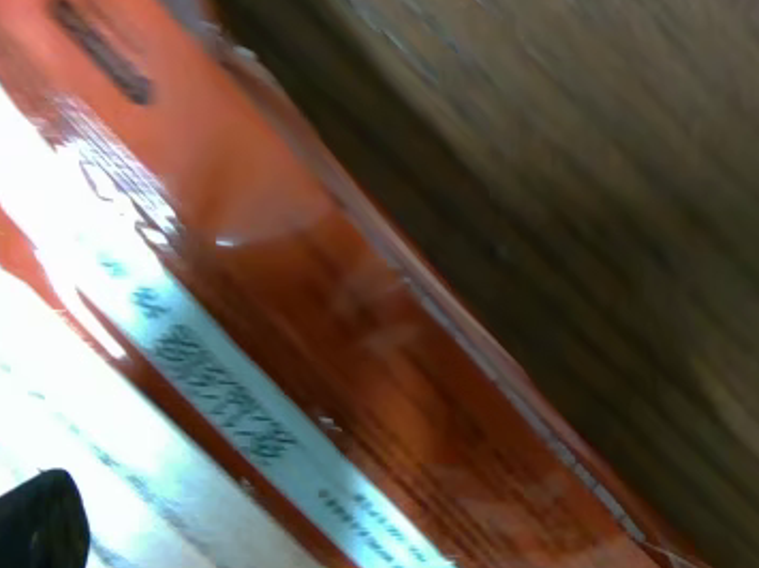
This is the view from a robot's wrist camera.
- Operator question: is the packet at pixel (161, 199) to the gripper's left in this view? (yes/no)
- yes
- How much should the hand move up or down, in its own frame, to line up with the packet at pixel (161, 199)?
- up: 0.043 m
